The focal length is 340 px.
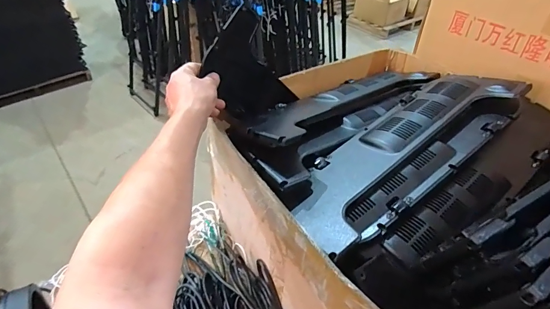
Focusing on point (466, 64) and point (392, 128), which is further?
point (466, 64)

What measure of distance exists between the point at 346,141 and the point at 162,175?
13.76 inches

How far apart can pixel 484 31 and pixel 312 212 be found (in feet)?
1.720

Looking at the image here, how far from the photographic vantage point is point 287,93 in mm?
754

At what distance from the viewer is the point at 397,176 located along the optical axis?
517 mm

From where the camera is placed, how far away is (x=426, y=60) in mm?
811

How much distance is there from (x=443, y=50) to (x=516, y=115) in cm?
24.8

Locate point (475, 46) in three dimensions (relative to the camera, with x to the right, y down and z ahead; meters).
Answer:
(0.415, -0.223, 0.703)

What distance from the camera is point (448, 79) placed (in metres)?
0.679

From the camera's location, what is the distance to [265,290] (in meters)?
0.596

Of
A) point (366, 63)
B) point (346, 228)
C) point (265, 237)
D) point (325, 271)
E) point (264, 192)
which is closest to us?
point (325, 271)

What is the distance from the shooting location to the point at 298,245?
0.445m

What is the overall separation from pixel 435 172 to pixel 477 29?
366 mm

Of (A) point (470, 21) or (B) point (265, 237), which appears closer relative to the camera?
(B) point (265, 237)

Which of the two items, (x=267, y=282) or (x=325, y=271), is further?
(x=267, y=282)

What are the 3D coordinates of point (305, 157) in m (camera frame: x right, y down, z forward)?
(0.052, 0.005, 0.568)

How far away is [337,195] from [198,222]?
39.4 centimetres

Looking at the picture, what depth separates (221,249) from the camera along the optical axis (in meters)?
0.710

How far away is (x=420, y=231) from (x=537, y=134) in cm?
31.7

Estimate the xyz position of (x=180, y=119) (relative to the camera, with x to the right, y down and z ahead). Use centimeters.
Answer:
(-12.6, -4.7, 45.7)

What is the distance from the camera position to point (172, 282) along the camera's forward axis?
0.317 metres

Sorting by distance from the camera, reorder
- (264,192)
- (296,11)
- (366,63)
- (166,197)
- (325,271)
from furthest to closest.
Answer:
(296,11) > (366,63) > (264,192) > (325,271) > (166,197)

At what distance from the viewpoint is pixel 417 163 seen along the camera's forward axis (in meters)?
0.532
